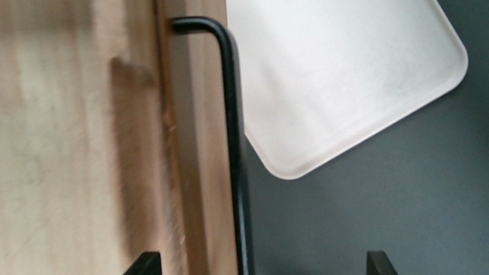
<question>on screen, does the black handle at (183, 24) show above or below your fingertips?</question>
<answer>above</answer>
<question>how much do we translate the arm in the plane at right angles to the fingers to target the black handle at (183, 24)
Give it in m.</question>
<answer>left: 0.041m / up: 0.107m</answer>
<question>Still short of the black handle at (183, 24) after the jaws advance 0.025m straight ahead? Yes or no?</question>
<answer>yes</answer>
